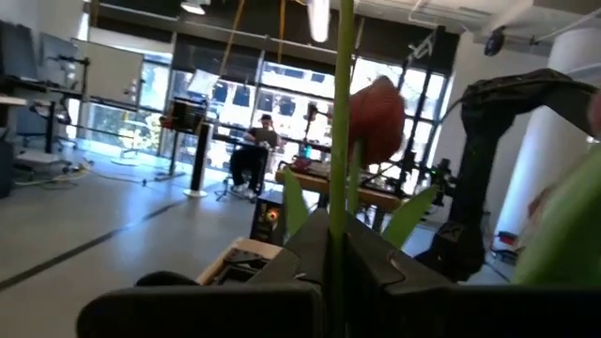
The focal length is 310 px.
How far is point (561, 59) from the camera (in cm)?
375.4
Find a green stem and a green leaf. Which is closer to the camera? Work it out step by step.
Green stem: pixel (341, 220), depth ≈ 9.1 cm
Green leaf: pixel (406, 219), depth ≈ 14.0 cm
Comparison: 9.1 < 14.0
Closer: green stem
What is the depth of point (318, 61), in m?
4.467
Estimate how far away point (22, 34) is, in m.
2.942
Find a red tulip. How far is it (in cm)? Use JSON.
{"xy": [377, 122], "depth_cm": 13.3}
